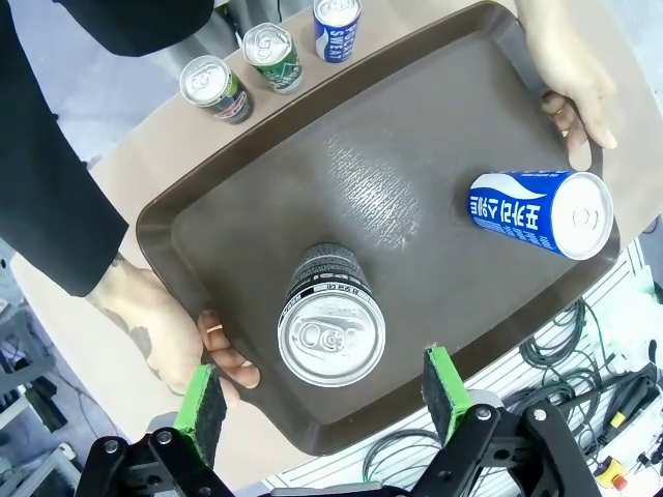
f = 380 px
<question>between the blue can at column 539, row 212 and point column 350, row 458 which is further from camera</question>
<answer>point column 350, row 458</answer>
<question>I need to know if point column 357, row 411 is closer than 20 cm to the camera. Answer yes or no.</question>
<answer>no</answer>
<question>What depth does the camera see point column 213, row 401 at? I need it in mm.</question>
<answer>139 mm</answer>
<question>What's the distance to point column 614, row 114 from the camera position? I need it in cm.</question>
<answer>48.1 cm</answer>
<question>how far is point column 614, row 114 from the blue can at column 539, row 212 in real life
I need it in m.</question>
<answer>0.522 m</answer>
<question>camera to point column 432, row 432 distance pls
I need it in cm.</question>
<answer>74.1 cm</answer>
